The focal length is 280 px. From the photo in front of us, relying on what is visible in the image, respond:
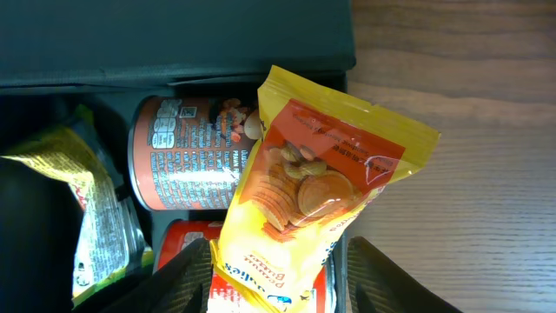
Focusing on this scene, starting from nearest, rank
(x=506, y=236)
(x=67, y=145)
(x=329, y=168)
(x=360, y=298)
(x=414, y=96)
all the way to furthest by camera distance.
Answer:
(x=360, y=298) → (x=329, y=168) → (x=67, y=145) → (x=414, y=96) → (x=506, y=236)

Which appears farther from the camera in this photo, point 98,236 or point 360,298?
point 98,236

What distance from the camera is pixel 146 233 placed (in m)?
0.219

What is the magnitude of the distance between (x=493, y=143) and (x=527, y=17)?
86mm

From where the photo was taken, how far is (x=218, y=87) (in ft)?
0.492

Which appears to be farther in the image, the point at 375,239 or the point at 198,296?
the point at 375,239

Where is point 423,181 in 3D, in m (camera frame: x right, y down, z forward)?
(0.113, 0.020, 0.214)

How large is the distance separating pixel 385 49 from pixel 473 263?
0.613ft

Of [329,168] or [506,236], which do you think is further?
[506,236]

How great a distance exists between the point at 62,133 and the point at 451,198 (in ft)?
0.908

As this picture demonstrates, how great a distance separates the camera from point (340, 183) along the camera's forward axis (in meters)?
0.101

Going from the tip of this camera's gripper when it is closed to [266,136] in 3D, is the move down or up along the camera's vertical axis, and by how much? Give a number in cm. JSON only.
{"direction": "up", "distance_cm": 4.2}

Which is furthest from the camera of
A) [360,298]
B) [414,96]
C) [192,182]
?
[414,96]

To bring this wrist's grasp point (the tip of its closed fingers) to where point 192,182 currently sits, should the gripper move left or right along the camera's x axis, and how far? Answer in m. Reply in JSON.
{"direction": "left", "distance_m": 0.042}

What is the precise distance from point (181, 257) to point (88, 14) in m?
0.108

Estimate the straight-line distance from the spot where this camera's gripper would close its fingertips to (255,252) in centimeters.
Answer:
2.7

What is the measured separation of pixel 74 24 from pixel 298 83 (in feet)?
0.315

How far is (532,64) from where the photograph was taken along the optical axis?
0.640 feet

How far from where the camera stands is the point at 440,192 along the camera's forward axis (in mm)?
216

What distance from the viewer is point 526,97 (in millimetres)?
200

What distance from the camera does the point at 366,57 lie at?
19.4 cm

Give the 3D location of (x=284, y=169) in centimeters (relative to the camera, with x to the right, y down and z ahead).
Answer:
(0.3, 0.6, 10.6)

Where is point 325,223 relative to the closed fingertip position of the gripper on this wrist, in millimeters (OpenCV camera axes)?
(19, -9, 12)

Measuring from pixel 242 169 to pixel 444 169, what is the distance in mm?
161

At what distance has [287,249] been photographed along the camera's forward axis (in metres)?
0.115

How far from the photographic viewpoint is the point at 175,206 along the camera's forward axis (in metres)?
0.154

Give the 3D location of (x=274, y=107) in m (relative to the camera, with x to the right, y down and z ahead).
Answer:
(0.000, -0.018, 0.107)
